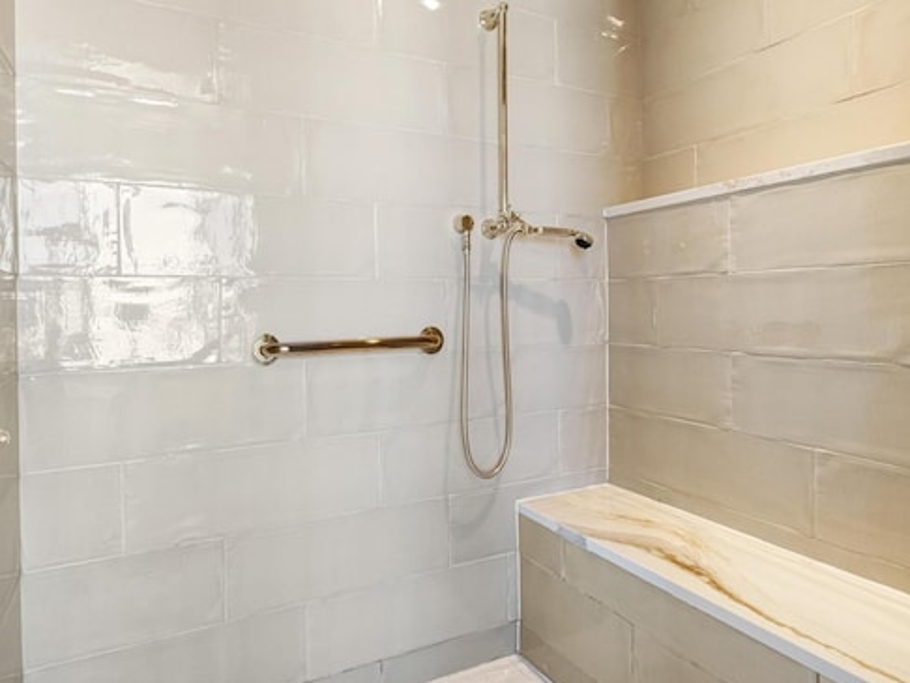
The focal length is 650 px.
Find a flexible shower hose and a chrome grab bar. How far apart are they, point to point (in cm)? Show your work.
Flexible shower hose: at (504, 358), depth ≈ 175.0 cm
Chrome grab bar: at (334, 347), depth ≈ 154.7 cm
Difference in the image plane ≈ 43.9 cm
Depth difference = 175.0 - 154.7 = 20.3 cm
Straight-line distance = √(difference in the image plane² + depth difference²) = √(43.9² + 20.3²) = 48.4 cm
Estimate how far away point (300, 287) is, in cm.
155.0
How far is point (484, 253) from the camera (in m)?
1.76
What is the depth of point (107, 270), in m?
1.38
